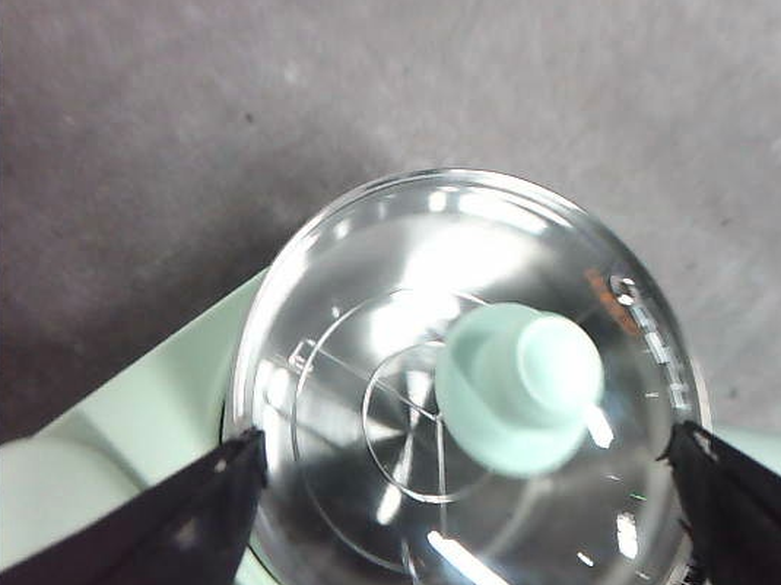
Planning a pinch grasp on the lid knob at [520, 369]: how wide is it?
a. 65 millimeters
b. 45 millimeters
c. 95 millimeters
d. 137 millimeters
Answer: b
